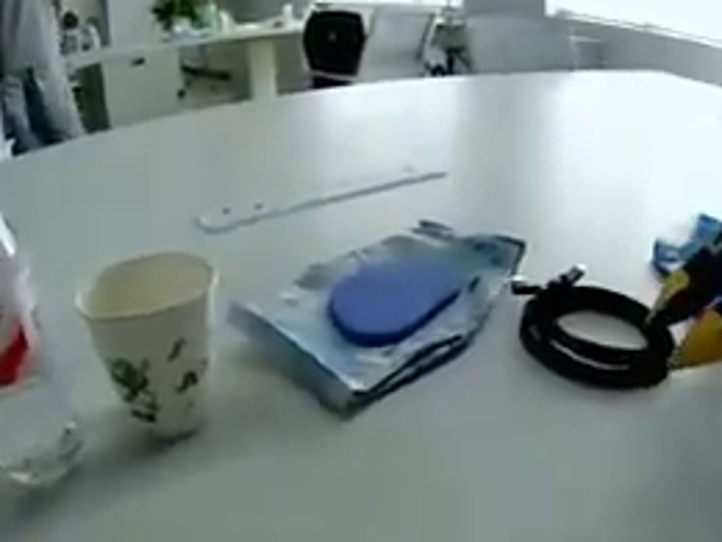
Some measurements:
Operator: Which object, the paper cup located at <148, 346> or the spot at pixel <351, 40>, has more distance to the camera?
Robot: the spot at pixel <351, 40>
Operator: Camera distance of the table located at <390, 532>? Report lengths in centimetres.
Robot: 24.1 cm
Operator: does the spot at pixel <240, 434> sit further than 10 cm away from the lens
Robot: yes
